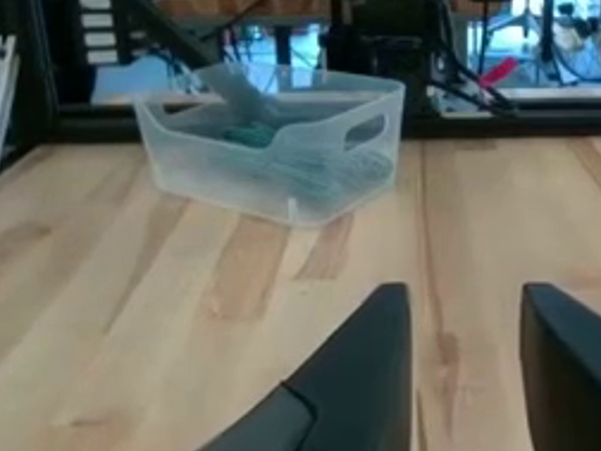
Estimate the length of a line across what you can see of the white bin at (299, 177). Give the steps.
Real size ≈ 20.5 cm
Edge pixels: (141, 128), (397, 158)
Apparent size = √((397 − 141)² + (158 − 128)²) = 258 px
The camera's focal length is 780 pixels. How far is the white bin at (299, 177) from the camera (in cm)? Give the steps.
Depth = focal length × real size / apparent size = 780 × 20.5 / 258 = 62.0 cm
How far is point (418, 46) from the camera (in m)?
0.725
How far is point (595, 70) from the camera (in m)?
3.916
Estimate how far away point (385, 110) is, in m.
0.606
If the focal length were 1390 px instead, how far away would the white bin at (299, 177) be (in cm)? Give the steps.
Depth = focal length × real size / apparent size = 1390 × 20.5 / 258 = 110.4 cm
